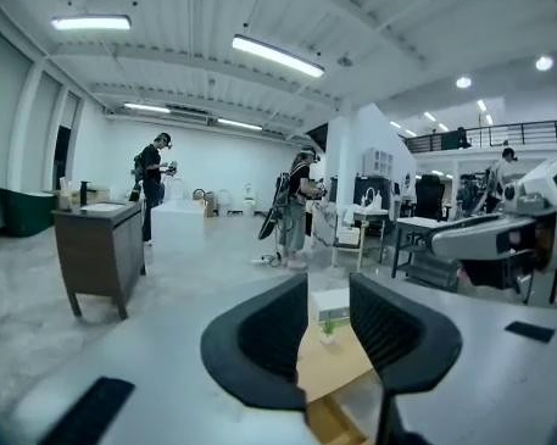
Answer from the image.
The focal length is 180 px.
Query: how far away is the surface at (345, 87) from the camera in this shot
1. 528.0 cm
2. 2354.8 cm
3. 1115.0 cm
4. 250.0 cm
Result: 4
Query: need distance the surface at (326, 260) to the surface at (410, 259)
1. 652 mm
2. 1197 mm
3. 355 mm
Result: 2
